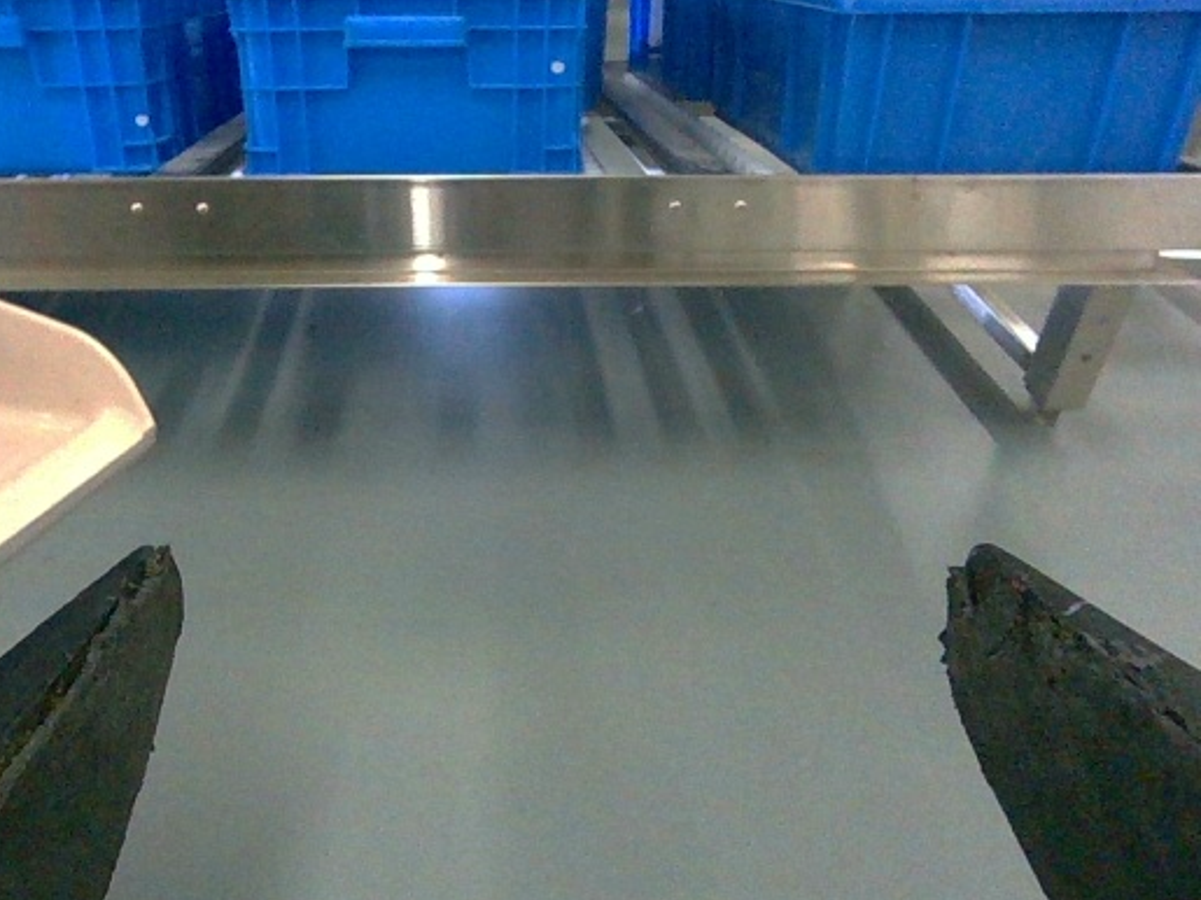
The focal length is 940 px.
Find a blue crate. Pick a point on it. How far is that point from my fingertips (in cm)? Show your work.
Where the fingertips would meet: pixel (556, 589), depth ≈ 10.1 cm
Blue crate: pixel (369, 78), depth ≈ 82.1 cm
Ahead = object depth − fingertip depth = 82.1 − 10.1 = 72.0 cm
Right of the fingertips ≈ -10.0 cm
Down from the fingertips ≈ -28.6 cm
Distance = √(ahead² + right² + down²) = √(72.0² + (-10.0)² + (-28.6)²) = 78.1 cm
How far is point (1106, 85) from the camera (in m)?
0.805
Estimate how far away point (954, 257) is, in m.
0.829
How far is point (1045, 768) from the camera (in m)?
0.083
